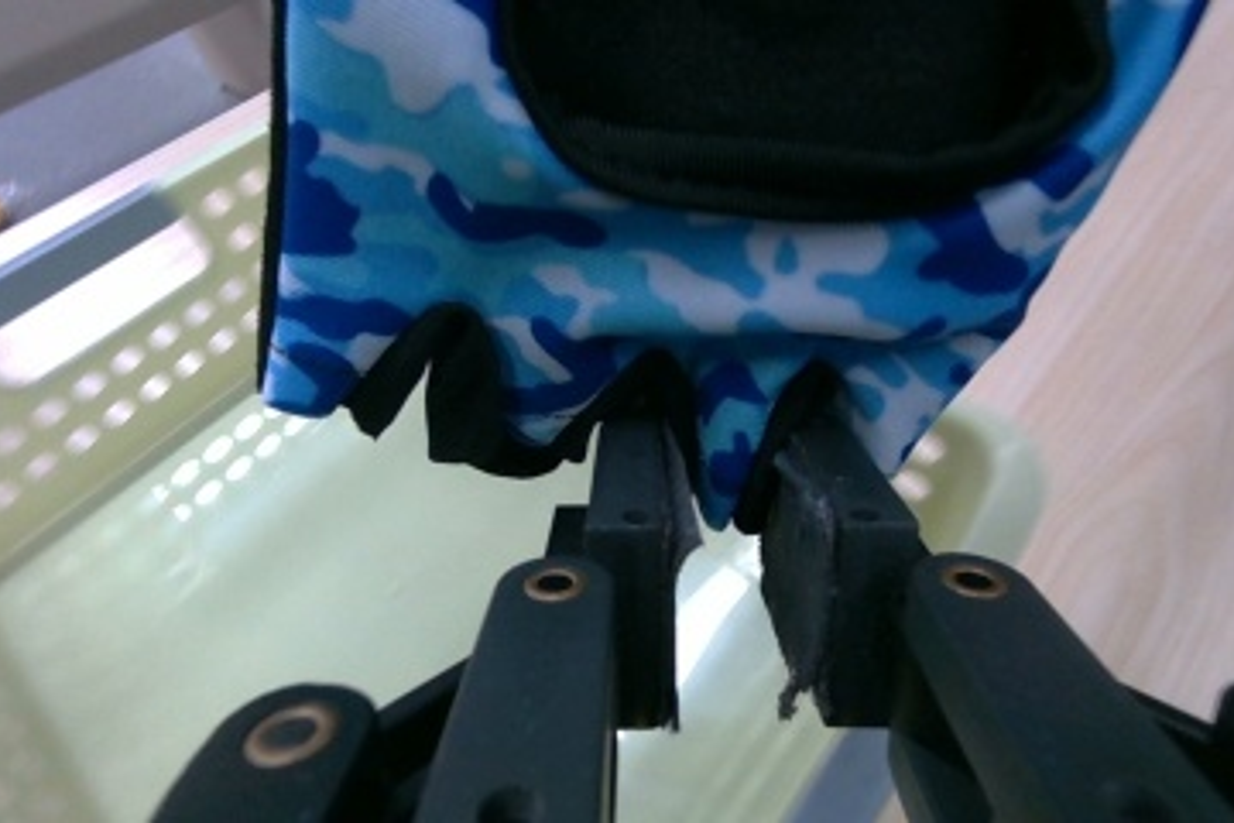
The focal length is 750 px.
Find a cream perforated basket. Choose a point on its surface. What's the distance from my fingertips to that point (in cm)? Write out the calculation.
Where the fingertips would meet: at (721, 461), depth ~ 11.4 cm
Cream perforated basket: at (59, 423), depth ~ 26.3 cm
Ahead = object depth - fingertip depth = 26.3 - 11.4 = 14.9 cm
Right of the fingertips ~ -22.3 cm
Down from the fingertips ~ -0.3 cm
Distance = sqrt(ahead**2 + right**2 + down**2) = sqrt(14.9**2 + (-22.3)**2 + (-0.3)**2) = 26.8 cm
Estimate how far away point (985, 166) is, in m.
0.079
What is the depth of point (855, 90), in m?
0.077
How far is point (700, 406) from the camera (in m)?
0.095
